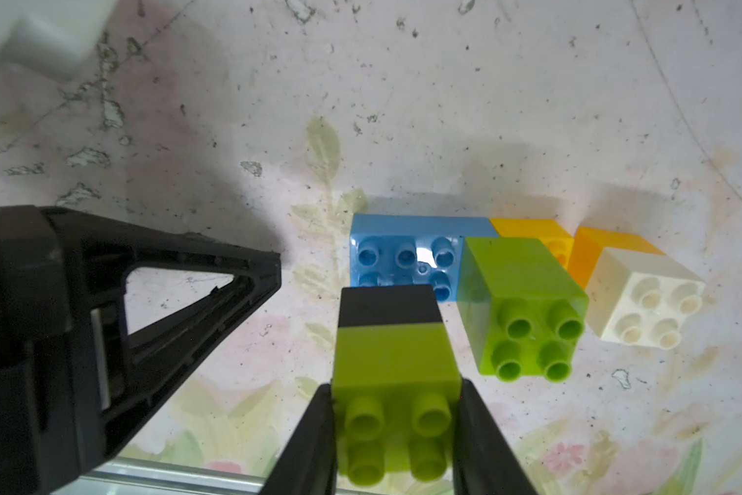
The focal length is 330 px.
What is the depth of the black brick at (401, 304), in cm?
10.5
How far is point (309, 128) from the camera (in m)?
0.14
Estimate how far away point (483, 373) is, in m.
0.12
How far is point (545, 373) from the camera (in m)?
0.11
